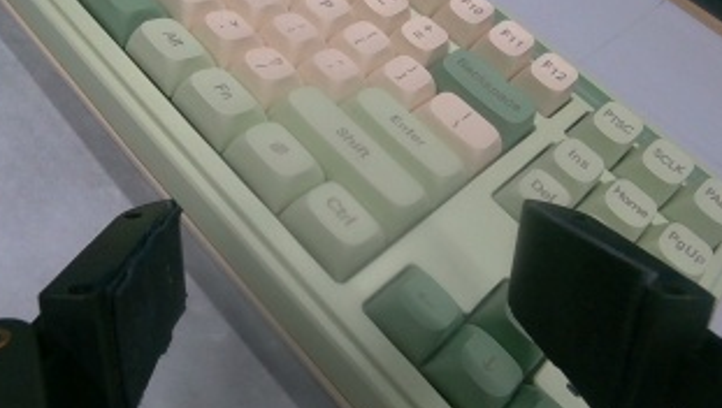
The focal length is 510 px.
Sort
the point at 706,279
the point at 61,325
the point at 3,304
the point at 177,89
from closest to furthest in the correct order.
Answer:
1. the point at 61,325
2. the point at 3,304
3. the point at 177,89
4. the point at 706,279

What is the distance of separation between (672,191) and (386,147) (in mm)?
93

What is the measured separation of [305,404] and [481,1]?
0.500ft

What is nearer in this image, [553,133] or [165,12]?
[165,12]

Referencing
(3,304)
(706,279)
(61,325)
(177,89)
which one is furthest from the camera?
(706,279)

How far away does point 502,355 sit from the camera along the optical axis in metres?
0.117

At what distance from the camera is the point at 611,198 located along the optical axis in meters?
0.156

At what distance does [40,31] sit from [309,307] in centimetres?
12.2

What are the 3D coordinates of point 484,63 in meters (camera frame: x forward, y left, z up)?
(0.174, -0.040, 0.047)

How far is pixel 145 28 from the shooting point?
0.138 meters

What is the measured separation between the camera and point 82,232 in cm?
12.7

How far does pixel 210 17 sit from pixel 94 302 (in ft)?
0.370

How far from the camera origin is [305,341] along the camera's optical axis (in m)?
0.120

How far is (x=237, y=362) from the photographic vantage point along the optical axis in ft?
0.402

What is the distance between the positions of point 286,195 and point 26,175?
0.241ft

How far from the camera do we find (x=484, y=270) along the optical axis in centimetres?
13.7

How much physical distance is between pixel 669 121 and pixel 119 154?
0.864 feet

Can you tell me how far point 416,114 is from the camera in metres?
0.159

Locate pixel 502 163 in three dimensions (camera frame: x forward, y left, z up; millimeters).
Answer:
(162, -43, 12)

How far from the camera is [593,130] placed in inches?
6.85

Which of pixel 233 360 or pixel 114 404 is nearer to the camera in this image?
pixel 114 404

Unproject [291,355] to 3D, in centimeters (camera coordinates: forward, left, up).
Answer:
(12.9, 1.8, -3.9)

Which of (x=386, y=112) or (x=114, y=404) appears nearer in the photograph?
(x=114, y=404)
